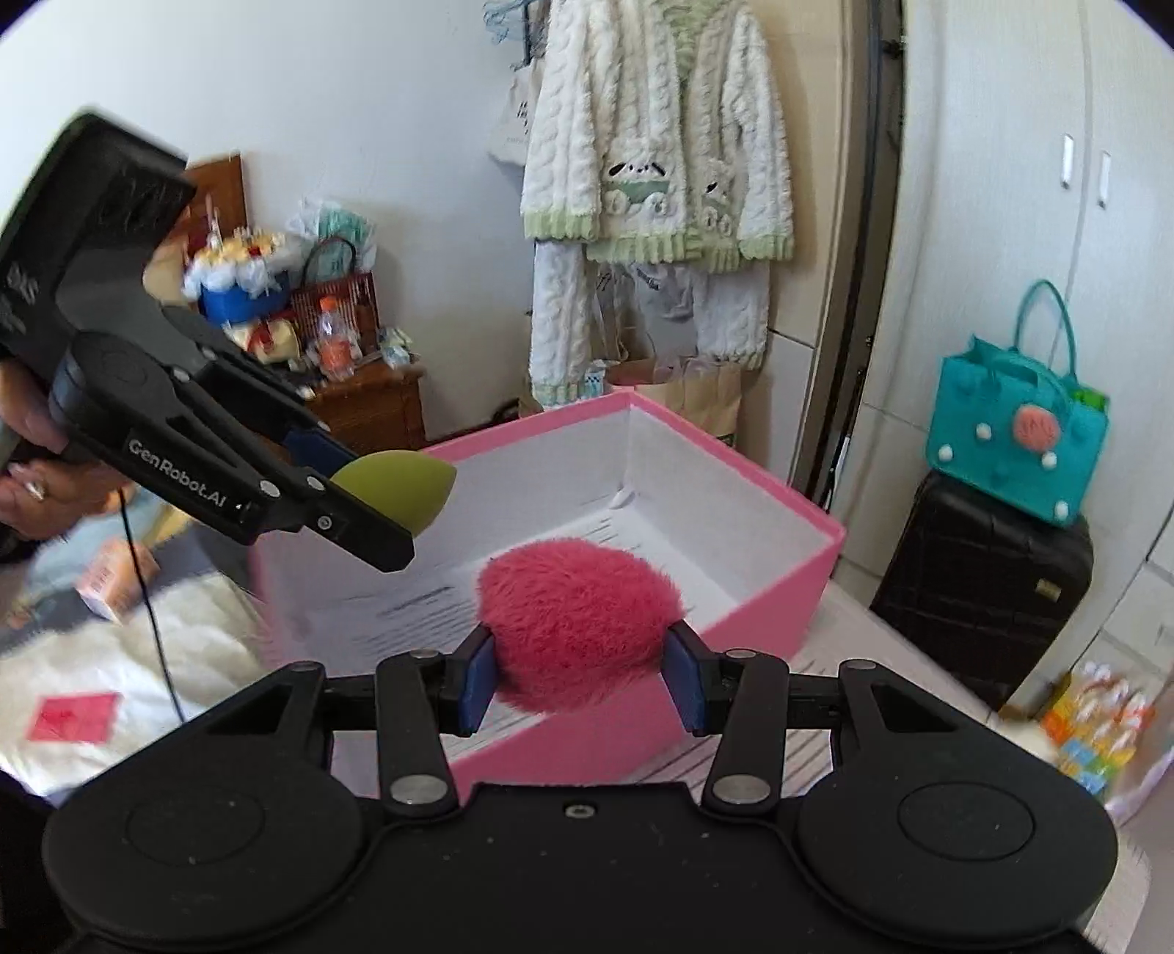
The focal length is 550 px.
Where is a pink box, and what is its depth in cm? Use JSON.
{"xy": [613, 472], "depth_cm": 45.0}
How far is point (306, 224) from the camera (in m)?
1.021
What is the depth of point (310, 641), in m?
0.329
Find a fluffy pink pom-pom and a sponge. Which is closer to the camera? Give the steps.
Fluffy pink pom-pom: at (577, 614), depth ≈ 13.3 cm
Sponge: at (405, 485), depth ≈ 20.5 cm
Comparison: 13.3 < 20.5
Closer: fluffy pink pom-pom
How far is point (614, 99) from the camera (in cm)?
73.3
